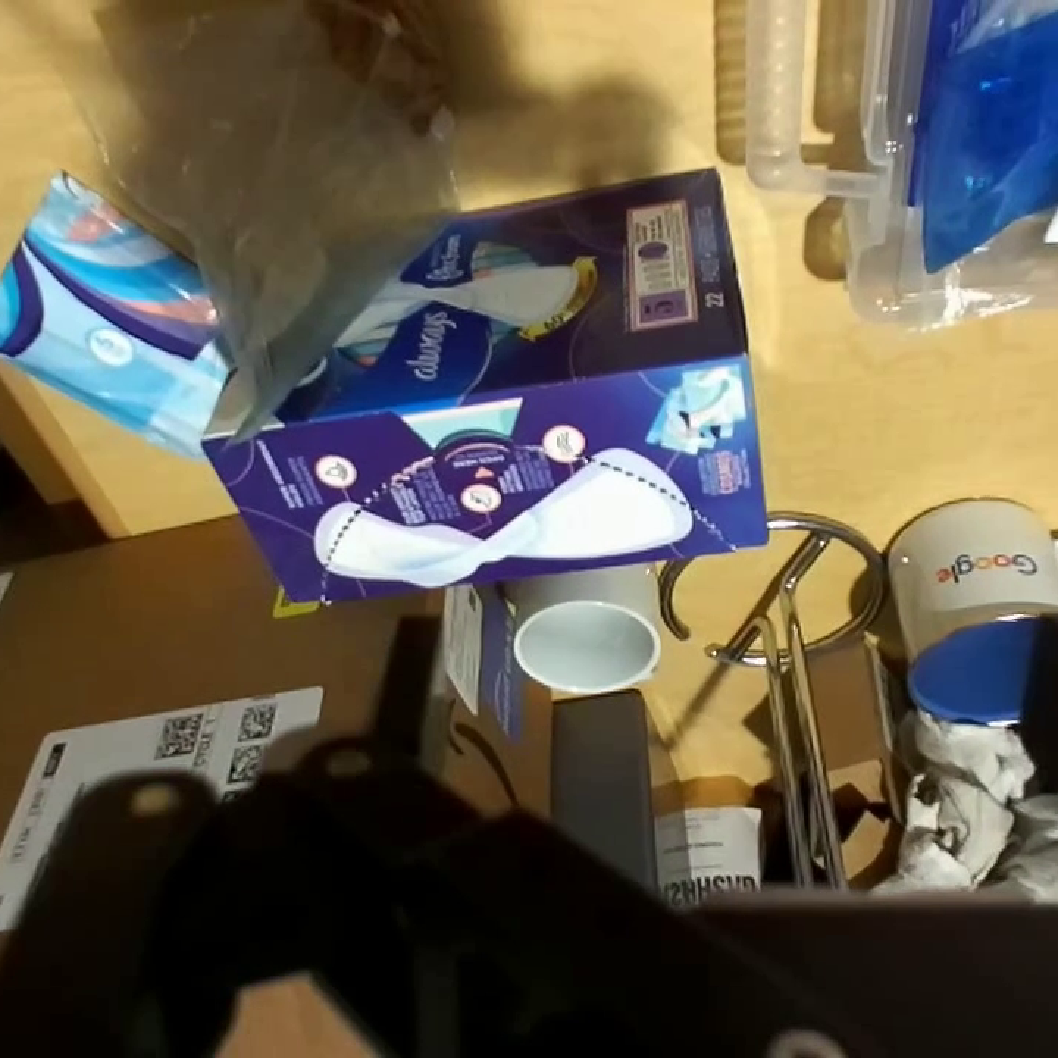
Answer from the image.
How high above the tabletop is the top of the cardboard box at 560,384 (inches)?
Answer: 5.5
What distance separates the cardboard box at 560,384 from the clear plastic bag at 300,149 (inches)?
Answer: 5.1
